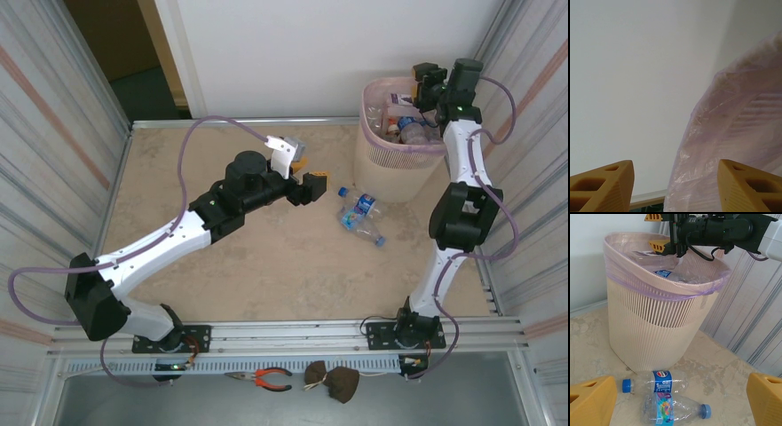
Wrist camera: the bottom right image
Operator: From this vantage point, how far off is the pale pink bin near <658, 315>?
Options: 0.319 metres | 0.180 metres
Robot: 0.319 metres
Operator: Please say whether the colourful label near <671, 408> lies to the right of the robot's hand.
Options: No | Yes
Robot: No
Operator: State the lateral offset of the pale pink bin near <658, 315> with respect to the gripper tips.
Options: right by 0.040 metres | left by 0.040 metres
Robot: left by 0.040 metres
